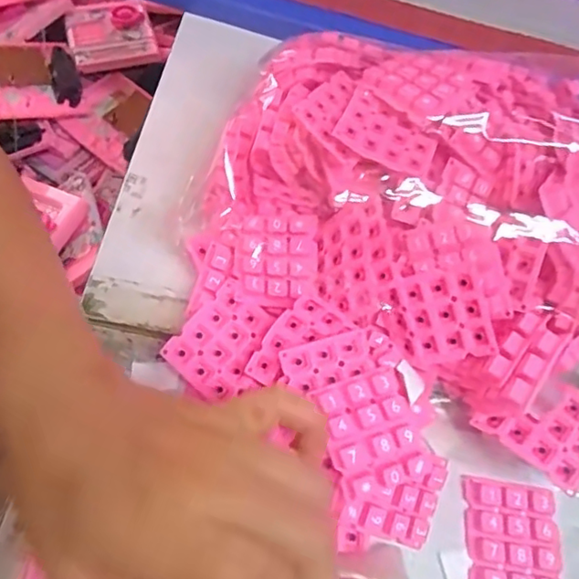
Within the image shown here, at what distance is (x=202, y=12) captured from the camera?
490mm

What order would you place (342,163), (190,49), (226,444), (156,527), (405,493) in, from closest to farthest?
(156,527), (226,444), (405,493), (342,163), (190,49)

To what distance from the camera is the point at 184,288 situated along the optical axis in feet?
1.222

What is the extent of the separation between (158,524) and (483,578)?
0.674ft

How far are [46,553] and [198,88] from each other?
34.3 cm

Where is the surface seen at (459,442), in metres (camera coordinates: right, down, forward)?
(0.099, 0.089, 0.363)

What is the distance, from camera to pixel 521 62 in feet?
1.306

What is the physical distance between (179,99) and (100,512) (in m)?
0.329

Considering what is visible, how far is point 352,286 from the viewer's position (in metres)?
0.337

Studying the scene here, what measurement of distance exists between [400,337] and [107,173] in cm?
60.7

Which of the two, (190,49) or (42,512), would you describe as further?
(190,49)

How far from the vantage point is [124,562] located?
0.201 m

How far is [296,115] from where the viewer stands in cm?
35.4

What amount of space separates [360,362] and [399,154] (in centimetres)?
12.6

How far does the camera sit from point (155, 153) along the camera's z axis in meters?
0.419

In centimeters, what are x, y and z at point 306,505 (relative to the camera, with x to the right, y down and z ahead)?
(0.5, 7.7, 21.8)

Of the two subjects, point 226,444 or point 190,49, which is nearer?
point 226,444

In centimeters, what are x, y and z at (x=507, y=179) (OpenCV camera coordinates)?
(12.8, -6.6, 35.8)

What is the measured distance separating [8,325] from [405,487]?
0.217m

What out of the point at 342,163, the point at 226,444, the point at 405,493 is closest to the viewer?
the point at 226,444

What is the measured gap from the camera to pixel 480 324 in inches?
12.93

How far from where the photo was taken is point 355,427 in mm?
315

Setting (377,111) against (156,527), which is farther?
(377,111)
